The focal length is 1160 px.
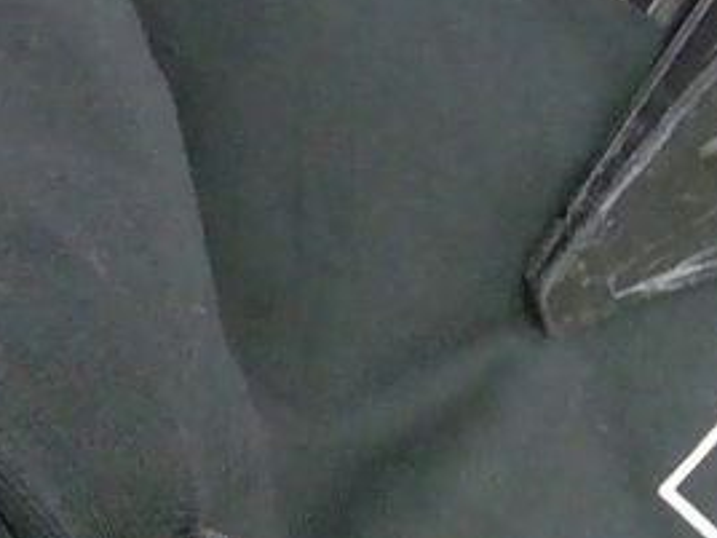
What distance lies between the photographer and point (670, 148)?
18.8cm

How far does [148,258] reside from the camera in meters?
0.129

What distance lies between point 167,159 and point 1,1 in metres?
0.031

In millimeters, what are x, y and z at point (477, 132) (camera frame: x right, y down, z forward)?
(18, -21, 193)

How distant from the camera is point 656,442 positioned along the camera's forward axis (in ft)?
0.679

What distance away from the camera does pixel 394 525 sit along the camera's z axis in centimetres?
18.4

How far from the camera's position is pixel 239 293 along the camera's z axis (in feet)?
0.595

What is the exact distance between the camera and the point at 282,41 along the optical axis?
0.186 metres

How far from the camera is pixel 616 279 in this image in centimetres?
20.0

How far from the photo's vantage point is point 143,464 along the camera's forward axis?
106 mm

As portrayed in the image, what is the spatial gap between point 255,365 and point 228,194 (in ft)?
0.088

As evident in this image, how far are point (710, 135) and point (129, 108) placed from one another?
91 mm

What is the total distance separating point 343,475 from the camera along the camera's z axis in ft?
0.607

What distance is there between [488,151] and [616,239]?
2.5cm

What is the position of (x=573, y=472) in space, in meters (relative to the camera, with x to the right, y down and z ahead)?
(0.035, 0.035, 0.201)

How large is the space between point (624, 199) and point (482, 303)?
0.089 feet

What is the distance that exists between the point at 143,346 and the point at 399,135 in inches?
3.36

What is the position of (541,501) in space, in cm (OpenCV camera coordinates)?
(3.0, 3.9, 19.6)
